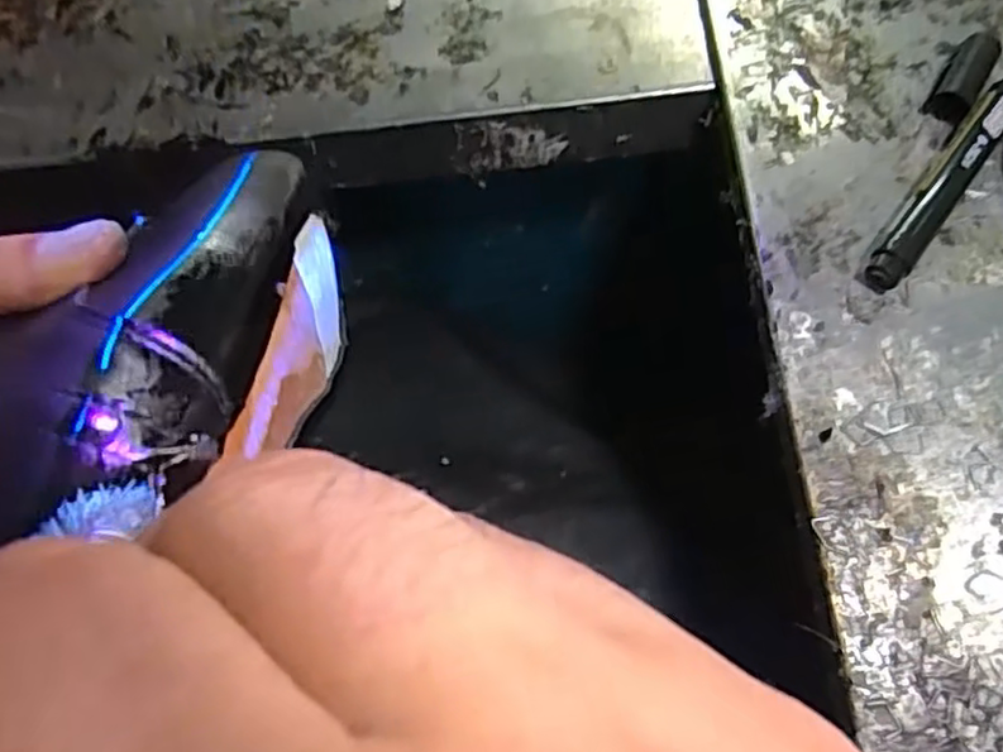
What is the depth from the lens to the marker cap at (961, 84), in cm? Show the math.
Edges: (990, 31), (938, 120)
True size across the view ≈ 4.4 cm
Apparent size = sqrt((990 - 938)^2 + (120 - 31)^2) = 103 px
Focal length ≈ 800 px
Depth = focal length * true size / apparent size = 800 * 4.4 / 103 = 34.2 cm
